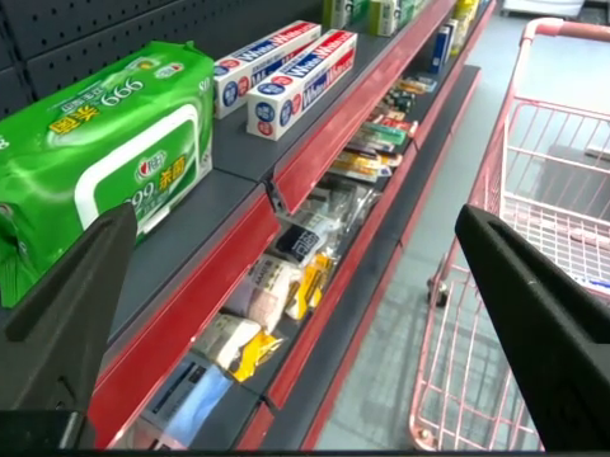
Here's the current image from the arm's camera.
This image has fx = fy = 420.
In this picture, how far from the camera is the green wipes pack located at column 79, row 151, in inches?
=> 8.9 inches
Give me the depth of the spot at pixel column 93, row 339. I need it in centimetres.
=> 9.2 centimetres
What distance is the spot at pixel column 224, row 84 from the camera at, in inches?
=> 17.0 inches
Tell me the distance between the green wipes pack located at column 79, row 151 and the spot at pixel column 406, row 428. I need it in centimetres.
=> 115.6 centimetres
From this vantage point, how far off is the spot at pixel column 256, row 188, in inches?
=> 14.2 inches
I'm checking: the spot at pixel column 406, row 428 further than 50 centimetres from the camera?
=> Yes
